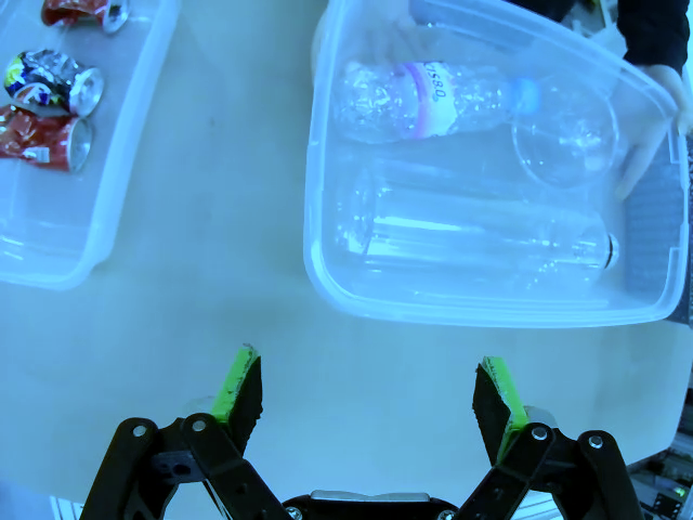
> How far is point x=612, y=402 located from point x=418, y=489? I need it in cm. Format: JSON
{"result_cm": 34.0}
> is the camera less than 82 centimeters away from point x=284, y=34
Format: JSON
{"result": true}
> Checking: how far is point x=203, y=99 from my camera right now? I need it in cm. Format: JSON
{"result_cm": 35.3}
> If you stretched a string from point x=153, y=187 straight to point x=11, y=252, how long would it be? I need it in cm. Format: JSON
{"result_cm": 18.1}
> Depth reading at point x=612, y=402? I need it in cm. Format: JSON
{"result_cm": 48.6}
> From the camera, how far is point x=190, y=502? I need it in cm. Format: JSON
{"result_cm": 35.0}
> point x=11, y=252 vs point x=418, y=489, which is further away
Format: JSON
{"result": "point x=418, y=489"}
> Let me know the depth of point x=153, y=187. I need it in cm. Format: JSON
{"result_cm": 34.4}
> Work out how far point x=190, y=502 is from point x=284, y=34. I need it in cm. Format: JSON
{"result_cm": 51.9}
